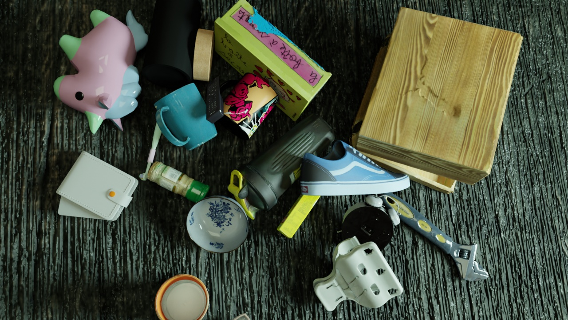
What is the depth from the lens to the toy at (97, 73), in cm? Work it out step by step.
Edge pixels: (94, 10), (94, 133)
True size across the view ≈ 22.3 cm
Apparent size = 133 − 10 = 123 px
Focal length ≈ 410 px
Depth = focal length × true size ÷ apparent size = 410 × 22.3 ÷ 123 = 74.3 cm
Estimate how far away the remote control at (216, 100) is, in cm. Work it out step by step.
Edge pixels: (212, 79), (214, 123)
True size across the view ≈ 8.0 cm
Apparent size = √((214 − 212)² + (123 − 79)²) = 44 px
Depth = focal length × true size ÷ apparent size = 410 × 8.0 ÷ 44 = 74.5 cm
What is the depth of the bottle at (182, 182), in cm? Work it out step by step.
Edge pixels: (149, 168), (205, 196)
True size across the view ≈ 11.4 cm
Apparent size = √((205 − 149)² + (196 − 168)²) = 63 px
Depth = focal length × true size ÷ apparent size = 410 × 11.4 ÷ 63 = 74.2 cm
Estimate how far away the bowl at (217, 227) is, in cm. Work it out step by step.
Edge pixels: (186, 224), (248, 224)
True size across the view ≈ 11.3 cm
Apparent size = 248 − 186 = 62 px
Depth = focal length × true size ÷ apparent size = 410 × 11.3 ÷ 62 = 74.7 cm
